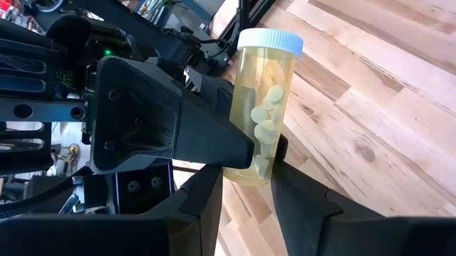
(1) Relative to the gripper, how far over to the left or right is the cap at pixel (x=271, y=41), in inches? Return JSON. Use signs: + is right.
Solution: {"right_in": 0.2}
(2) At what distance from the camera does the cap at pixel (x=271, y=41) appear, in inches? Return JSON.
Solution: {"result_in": 3.5}
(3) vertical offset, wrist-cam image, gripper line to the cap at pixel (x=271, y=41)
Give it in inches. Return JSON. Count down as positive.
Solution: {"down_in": -2.2}
